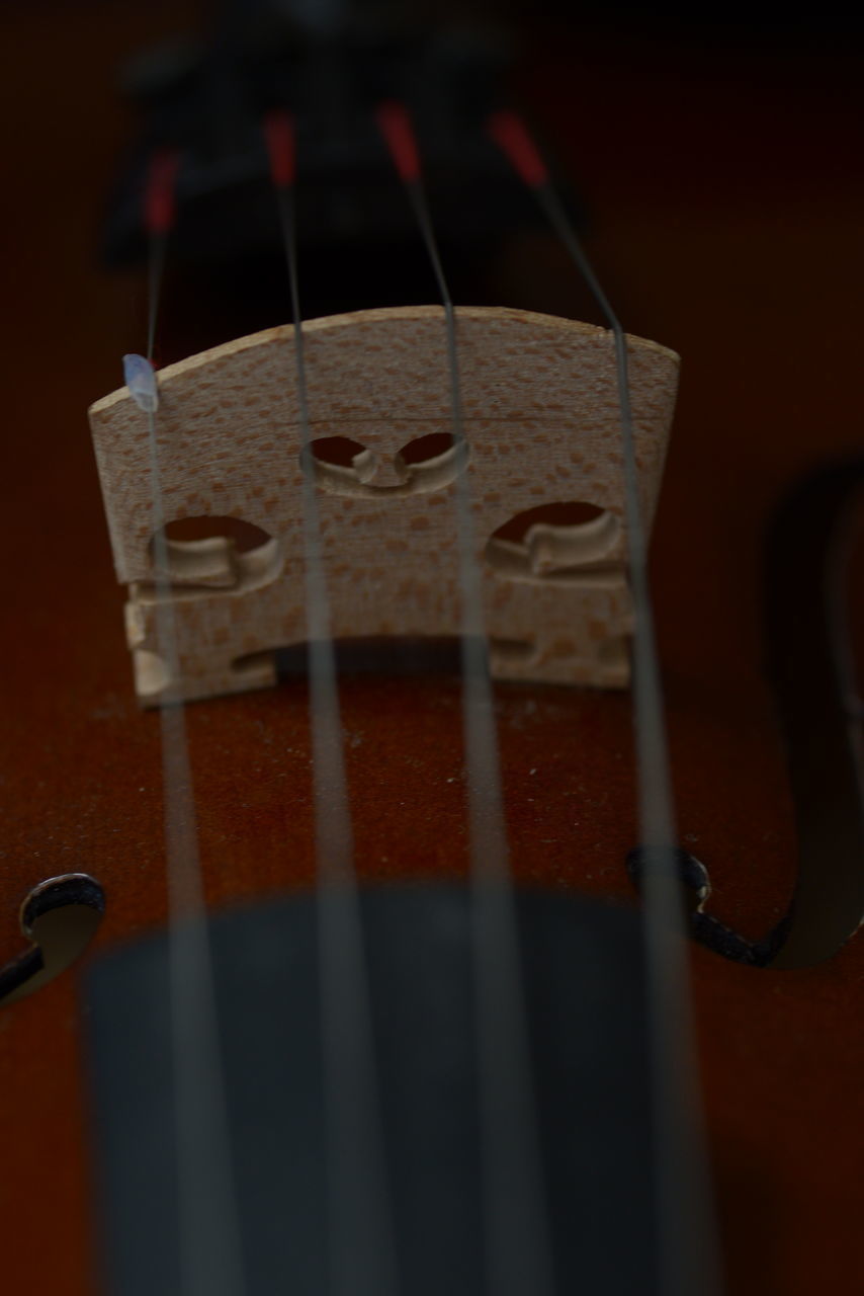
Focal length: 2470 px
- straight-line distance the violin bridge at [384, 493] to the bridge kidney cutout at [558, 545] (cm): 1.6
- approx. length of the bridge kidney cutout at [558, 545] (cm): 1.1
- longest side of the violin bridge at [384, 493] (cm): 4.4
